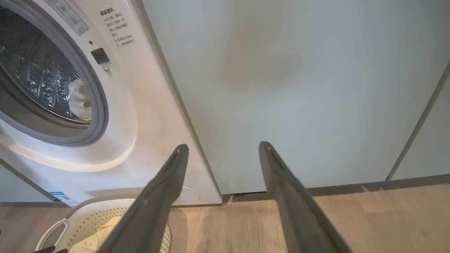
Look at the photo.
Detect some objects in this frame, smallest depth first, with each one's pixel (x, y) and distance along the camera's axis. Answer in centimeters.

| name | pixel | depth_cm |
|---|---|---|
| light grey cabinet | [339, 89] | 26.7 |
| pale yellow cloth | [79, 103] | 44.9 |
| white washing machine | [90, 108] | 45.4 |
| white laundry basket | [84, 221] | 49.0 |

